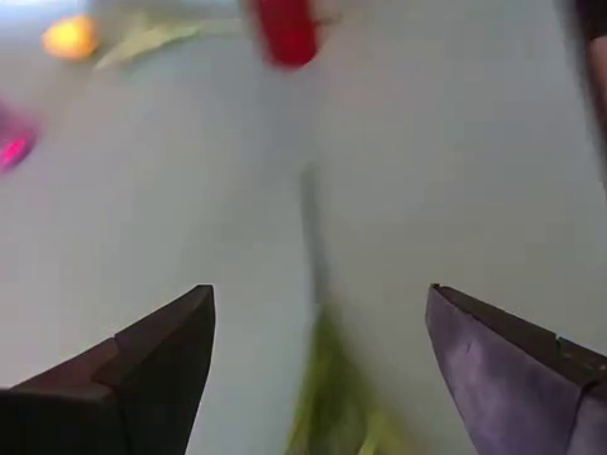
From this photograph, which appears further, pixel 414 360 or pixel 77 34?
pixel 77 34

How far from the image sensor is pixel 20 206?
1.284 ft

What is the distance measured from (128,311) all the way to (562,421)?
33.3 cm

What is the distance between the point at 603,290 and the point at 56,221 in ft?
1.475

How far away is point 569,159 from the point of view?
0.317m

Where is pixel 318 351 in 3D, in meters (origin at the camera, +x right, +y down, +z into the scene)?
(0.010, 0.092, 0.300)

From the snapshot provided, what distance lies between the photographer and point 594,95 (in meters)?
0.330

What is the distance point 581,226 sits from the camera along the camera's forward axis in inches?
11.69

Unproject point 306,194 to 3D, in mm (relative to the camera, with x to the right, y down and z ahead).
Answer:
(2, -28, 344)

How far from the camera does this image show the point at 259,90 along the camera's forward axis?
0.387 meters

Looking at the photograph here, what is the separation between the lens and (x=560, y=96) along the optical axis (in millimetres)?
336

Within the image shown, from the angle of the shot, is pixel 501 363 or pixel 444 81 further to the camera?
pixel 444 81

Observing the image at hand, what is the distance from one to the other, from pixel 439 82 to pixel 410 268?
0.167m

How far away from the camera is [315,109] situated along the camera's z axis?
1.214ft

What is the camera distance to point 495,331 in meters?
0.079

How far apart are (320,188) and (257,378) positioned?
15.8cm

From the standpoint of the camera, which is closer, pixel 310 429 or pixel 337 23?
pixel 310 429

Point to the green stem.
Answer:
(319, 367)
